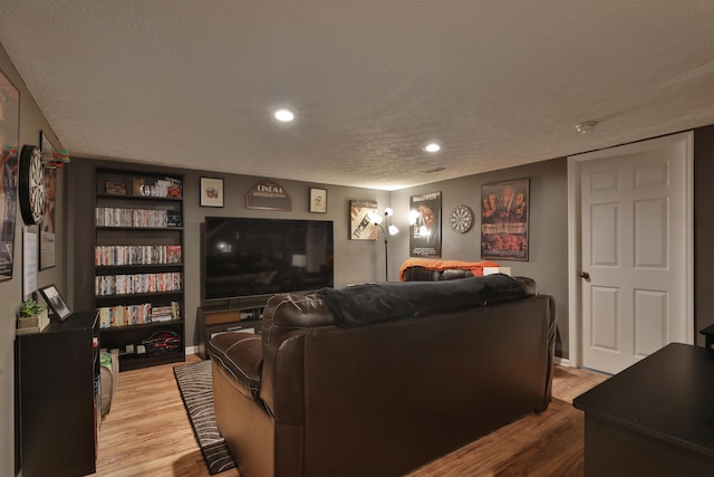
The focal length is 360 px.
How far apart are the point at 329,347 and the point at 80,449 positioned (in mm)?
1623

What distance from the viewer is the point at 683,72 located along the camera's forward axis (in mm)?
1897

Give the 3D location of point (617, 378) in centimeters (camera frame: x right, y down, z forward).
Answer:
(94, 50, 131)

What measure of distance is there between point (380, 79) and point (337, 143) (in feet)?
4.24

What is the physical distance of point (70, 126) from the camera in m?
2.74

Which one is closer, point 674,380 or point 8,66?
point 674,380

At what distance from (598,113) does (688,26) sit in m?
1.05

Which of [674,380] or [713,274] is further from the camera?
[713,274]

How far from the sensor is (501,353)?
7.48ft

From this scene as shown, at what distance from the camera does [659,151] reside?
314cm

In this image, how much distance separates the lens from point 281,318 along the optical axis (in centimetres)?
157

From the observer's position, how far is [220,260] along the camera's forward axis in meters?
4.35

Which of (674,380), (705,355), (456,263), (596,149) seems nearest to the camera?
(674,380)

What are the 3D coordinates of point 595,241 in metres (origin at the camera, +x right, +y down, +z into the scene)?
(2.36, 0.03, 3.60)

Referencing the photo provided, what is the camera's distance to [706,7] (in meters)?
1.37

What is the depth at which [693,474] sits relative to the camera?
0.92 metres

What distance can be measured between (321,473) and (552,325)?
1.96 m

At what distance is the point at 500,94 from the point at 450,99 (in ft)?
0.95

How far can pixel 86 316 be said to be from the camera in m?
2.35

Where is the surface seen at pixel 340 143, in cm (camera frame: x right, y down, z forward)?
(-14, -84, 322)

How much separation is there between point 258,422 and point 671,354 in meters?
1.85

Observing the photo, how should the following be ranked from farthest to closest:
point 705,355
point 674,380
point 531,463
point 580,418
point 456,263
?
point 456,263, point 580,418, point 531,463, point 705,355, point 674,380

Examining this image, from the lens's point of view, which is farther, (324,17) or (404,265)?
(404,265)
